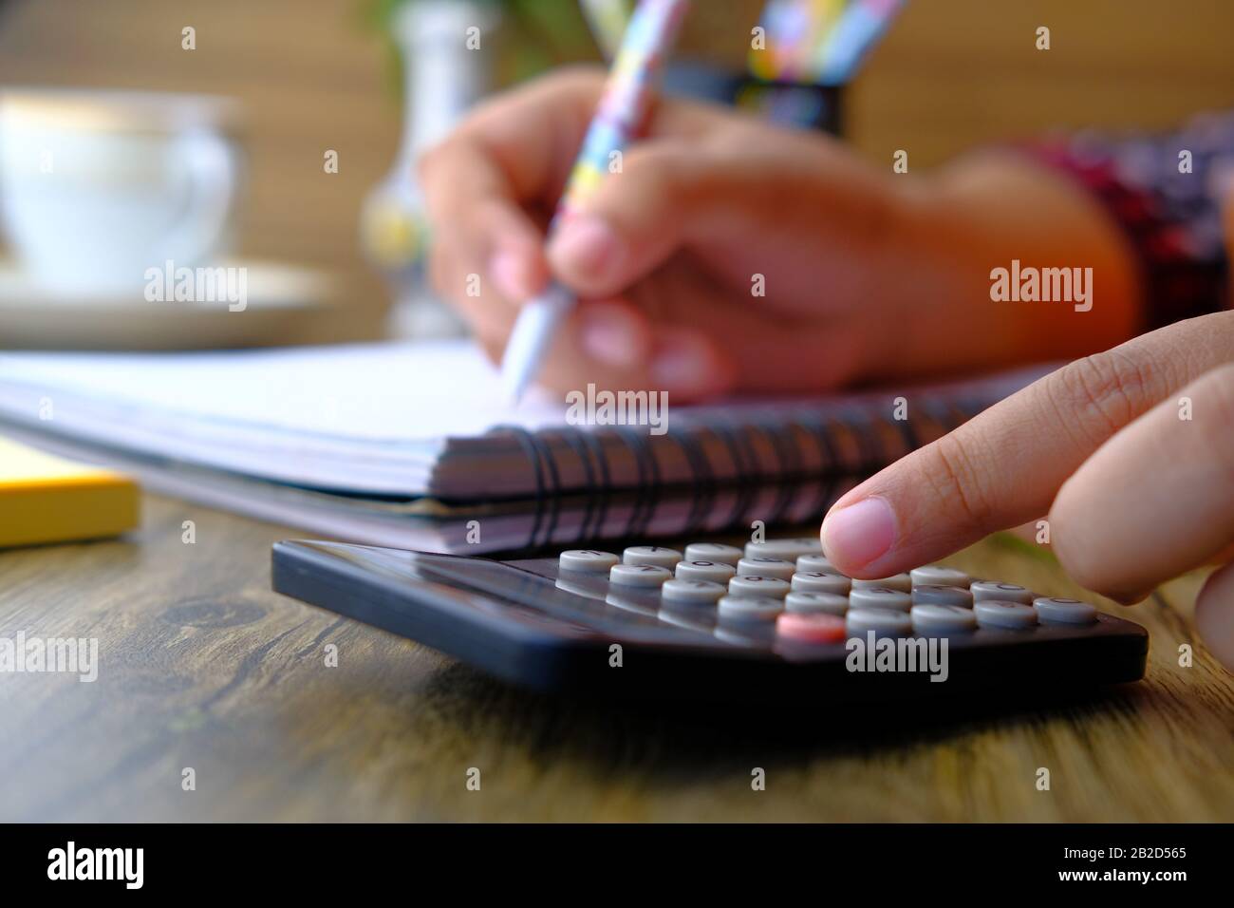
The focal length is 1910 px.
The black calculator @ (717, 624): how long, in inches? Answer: 5.9 inches
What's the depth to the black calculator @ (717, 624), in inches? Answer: 12.8 inches
